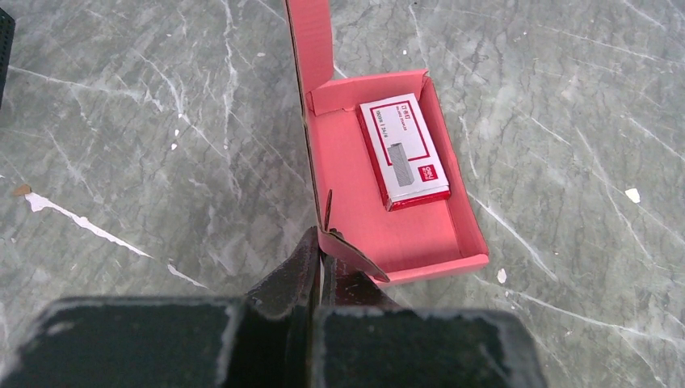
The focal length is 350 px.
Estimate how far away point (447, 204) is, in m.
0.216
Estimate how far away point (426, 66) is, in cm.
25.8
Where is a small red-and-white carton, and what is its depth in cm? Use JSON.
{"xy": [403, 153], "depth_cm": 21.2}
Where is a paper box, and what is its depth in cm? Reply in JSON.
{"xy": [412, 244], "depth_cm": 20.9}
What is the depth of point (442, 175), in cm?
20.7
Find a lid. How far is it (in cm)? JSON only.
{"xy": [317, 68], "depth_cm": 19.6}
